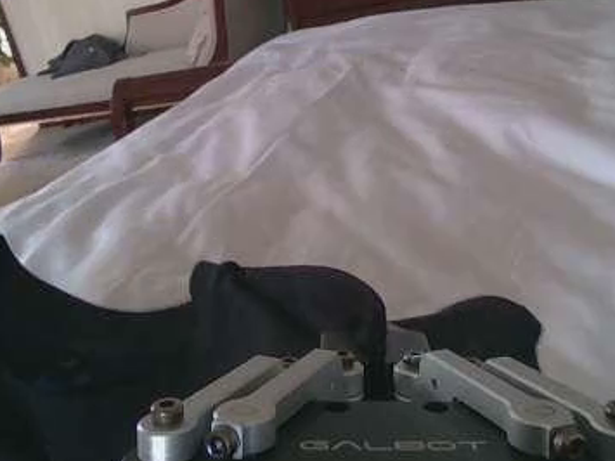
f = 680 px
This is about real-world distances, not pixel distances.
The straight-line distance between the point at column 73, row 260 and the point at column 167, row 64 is 111 in.
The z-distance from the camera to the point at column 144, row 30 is 154 in.
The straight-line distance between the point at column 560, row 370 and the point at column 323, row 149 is 18 in.
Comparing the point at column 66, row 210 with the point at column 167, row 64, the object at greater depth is the point at column 167, row 64.
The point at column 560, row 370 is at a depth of 16 in.
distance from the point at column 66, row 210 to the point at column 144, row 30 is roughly 132 in
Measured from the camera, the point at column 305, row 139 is 33 in away.
